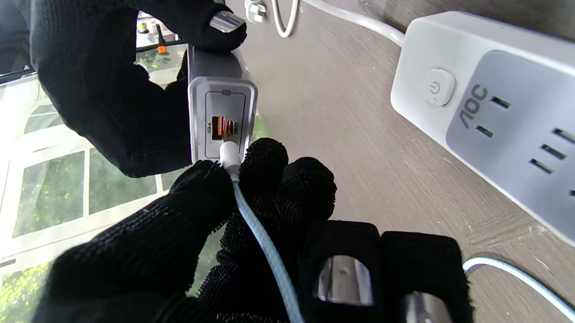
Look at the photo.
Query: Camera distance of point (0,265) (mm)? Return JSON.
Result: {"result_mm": 504}
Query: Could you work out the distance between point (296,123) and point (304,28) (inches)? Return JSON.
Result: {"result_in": 5.9}
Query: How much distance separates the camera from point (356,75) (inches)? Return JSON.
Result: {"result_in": 9.0}
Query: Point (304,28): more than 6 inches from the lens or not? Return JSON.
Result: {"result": true}
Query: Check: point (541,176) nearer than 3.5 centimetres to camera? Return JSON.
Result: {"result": false}
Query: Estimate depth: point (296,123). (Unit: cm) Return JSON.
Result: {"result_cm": 41.9}
